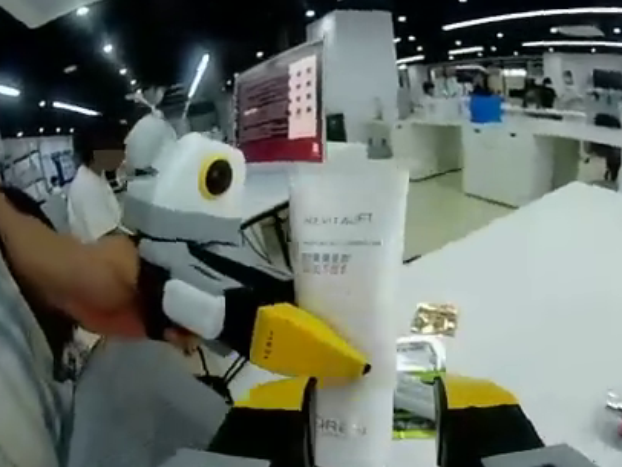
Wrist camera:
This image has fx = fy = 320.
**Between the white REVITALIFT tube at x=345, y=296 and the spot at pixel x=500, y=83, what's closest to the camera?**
the white REVITALIFT tube at x=345, y=296

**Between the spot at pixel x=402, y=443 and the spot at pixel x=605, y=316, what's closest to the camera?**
the spot at pixel x=402, y=443

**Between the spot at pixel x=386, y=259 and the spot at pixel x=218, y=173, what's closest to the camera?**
the spot at pixel x=386, y=259

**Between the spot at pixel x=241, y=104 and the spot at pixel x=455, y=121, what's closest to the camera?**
the spot at pixel x=241, y=104

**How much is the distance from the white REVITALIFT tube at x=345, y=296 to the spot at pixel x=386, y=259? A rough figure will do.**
2 cm

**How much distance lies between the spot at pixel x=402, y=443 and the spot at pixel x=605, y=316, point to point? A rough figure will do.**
35 cm

